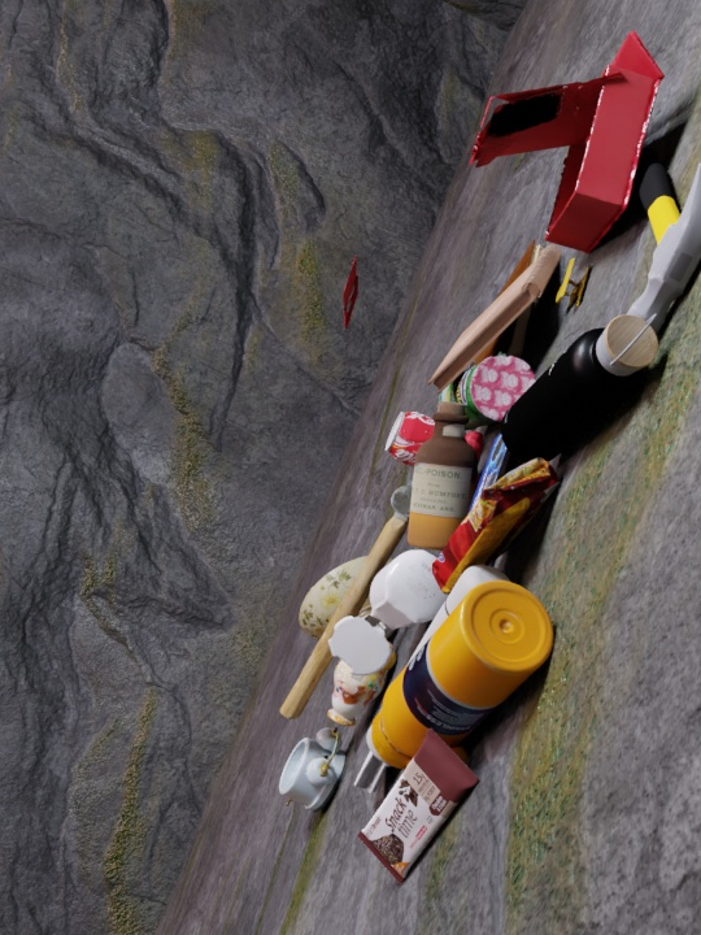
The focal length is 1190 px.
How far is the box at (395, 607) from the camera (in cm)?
129.1
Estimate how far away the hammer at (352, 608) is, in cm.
139.6
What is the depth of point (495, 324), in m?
1.372
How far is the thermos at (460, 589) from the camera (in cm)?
107.0
